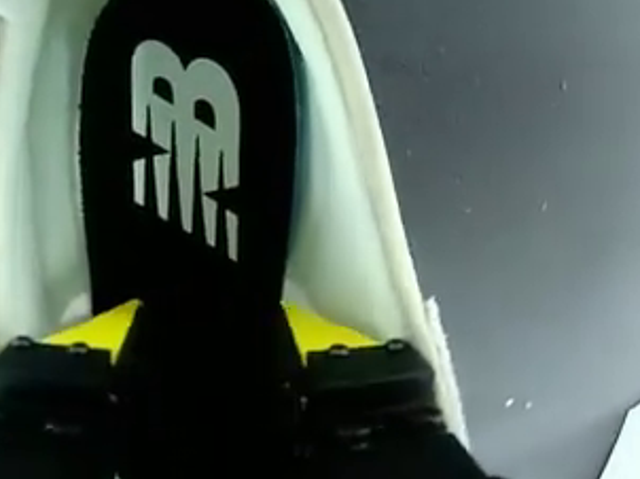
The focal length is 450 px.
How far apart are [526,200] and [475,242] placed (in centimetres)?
2.9

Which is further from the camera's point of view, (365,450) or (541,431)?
(541,431)

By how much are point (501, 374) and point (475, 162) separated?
0.105m

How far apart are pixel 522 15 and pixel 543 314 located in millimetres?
132

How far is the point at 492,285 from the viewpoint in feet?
0.605

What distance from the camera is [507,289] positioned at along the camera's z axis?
18.7 cm

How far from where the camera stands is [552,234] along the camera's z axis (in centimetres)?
18.4

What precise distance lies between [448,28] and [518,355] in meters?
0.150

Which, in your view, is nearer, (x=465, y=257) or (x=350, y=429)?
(x=350, y=429)

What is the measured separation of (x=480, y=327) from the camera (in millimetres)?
189

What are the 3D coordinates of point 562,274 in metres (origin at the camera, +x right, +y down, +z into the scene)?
(0.117, 0.022, 0.191)

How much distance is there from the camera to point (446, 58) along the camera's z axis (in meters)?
0.155

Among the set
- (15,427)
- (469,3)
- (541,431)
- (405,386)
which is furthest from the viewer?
(541,431)

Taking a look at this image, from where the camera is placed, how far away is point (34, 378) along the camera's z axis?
0.070 meters

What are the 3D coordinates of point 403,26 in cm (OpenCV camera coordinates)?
(3.4, -7.5, 14.9)

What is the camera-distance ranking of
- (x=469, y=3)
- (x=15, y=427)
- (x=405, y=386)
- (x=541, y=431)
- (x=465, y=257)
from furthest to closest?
1. (x=541, y=431)
2. (x=465, y=257)
3. (x=469, y=3)
4. (x=405, y=386)
5. (x=15, y=427)

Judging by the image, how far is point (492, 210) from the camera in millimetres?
175

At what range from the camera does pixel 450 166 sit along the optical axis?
0.546ft

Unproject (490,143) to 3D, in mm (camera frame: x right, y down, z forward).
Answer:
(69, -34, 167)

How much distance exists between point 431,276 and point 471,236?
0.074ft

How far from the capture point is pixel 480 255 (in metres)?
0.179

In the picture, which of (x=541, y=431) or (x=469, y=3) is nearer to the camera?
(x=469, y=3)

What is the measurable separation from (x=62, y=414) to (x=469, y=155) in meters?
0.157
